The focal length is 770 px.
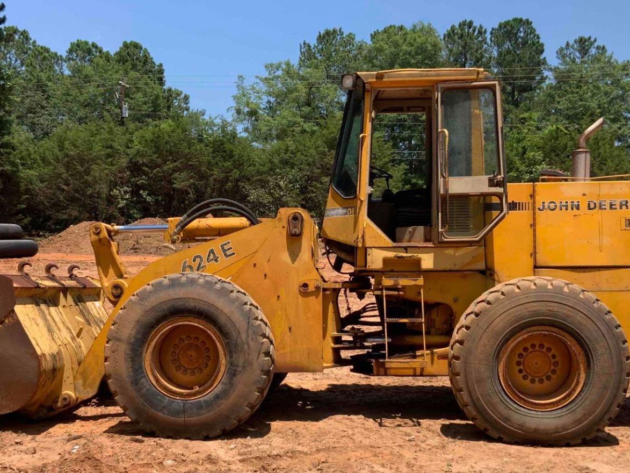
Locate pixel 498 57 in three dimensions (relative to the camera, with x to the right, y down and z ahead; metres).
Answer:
(15.08, -14.71, 64.45)

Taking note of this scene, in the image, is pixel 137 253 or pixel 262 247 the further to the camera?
pixel 137 253

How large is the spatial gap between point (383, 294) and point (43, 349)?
8.94 feet

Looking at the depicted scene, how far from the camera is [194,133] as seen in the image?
39512 mm

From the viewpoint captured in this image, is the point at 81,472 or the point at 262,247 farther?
the point at 262,247

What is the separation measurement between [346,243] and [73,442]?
268 cm

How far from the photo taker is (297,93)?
163ft

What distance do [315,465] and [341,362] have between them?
4.32 feet

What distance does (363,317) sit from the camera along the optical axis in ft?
22.7

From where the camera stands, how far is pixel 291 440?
5.85m

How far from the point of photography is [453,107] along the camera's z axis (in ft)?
20.7

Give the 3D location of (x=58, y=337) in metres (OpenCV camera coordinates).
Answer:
(-2.10, 0.82, 6.26)

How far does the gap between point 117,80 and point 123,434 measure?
60719mm

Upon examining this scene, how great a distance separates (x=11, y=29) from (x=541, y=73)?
42180 millimetres

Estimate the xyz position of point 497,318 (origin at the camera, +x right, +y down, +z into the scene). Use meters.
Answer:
(1.37, 0.61, 5.76)

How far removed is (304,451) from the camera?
5523 mm

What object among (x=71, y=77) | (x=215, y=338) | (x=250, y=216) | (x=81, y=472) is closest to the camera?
(x=81, y=472)

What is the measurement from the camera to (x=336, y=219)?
6.65 metres

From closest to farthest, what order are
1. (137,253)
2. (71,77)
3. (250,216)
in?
(250,216) < (137,253) < (71,77)

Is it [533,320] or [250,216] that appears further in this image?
[250,216]

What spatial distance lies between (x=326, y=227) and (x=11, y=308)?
8.77 ft

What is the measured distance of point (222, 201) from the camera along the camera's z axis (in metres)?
6.86

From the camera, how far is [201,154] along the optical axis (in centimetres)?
3672
